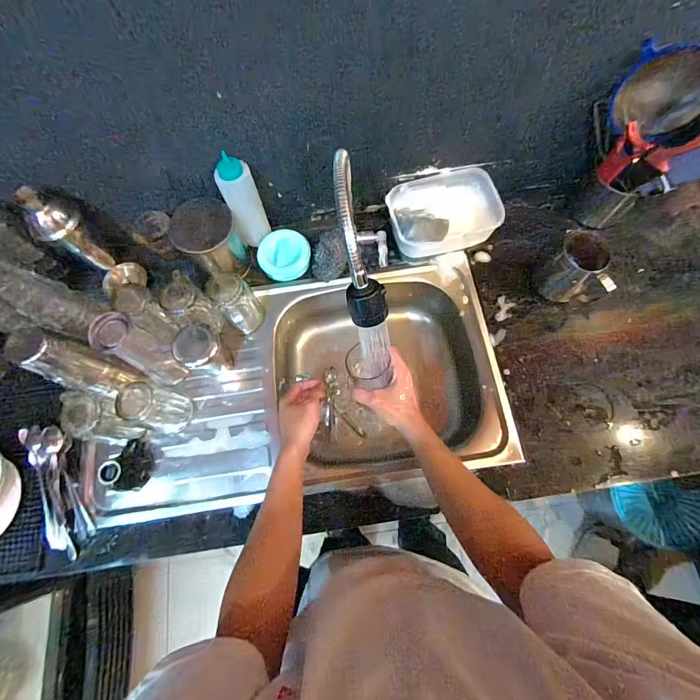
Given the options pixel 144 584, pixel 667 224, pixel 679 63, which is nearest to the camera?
pixel 679 63

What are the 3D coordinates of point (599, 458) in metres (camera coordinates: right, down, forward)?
(0.413, 0.180, 0.598)

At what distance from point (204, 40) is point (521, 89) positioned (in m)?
0.525

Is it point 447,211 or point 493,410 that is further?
point 447,211

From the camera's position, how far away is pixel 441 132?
2.193 feet

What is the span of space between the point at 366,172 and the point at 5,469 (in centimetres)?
81.4

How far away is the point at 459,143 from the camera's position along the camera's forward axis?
682mm

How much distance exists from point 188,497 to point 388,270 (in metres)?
0.555

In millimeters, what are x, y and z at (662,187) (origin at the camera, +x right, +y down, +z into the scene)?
(525, -272, 606)

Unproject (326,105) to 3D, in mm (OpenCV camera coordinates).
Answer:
(-41, -428, 633)

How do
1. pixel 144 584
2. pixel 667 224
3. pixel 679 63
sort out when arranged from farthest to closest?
pixel 144 584
pixel 667 224
pixel 679 63

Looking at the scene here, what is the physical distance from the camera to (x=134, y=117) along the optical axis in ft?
2.013

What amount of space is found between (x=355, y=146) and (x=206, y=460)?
0.624 m

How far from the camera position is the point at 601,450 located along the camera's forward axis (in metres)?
0.601

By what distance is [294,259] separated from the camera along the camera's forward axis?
2.350ft

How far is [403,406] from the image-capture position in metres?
0.526

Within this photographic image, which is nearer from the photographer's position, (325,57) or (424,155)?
(325,57)

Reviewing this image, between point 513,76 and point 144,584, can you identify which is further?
point 144,584

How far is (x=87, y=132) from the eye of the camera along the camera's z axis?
603 millimetres

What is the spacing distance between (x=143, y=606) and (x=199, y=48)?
1574 millimetres

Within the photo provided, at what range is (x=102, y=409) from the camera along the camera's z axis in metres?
0.572

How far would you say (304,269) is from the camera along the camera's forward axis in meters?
0.715

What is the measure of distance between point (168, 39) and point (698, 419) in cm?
106.7
